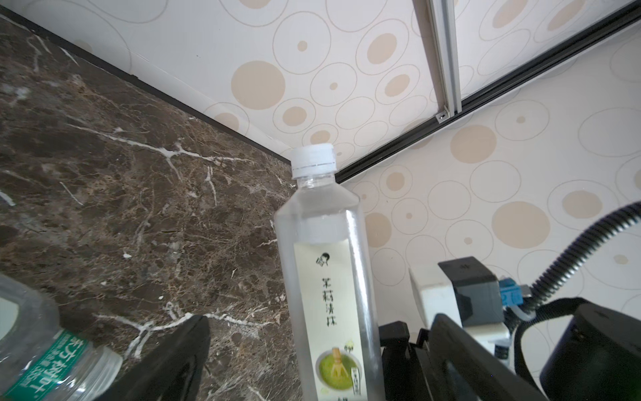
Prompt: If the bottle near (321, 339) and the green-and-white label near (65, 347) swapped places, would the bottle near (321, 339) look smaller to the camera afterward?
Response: Yes

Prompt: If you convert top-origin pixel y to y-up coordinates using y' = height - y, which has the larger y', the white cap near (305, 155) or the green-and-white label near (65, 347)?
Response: The white cap

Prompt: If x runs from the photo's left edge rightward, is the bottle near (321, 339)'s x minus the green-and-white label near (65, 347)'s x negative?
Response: No

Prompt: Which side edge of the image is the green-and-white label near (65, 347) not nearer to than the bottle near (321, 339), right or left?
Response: Right

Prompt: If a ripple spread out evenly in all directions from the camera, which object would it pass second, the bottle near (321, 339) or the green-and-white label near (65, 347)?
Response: The green-and-white label

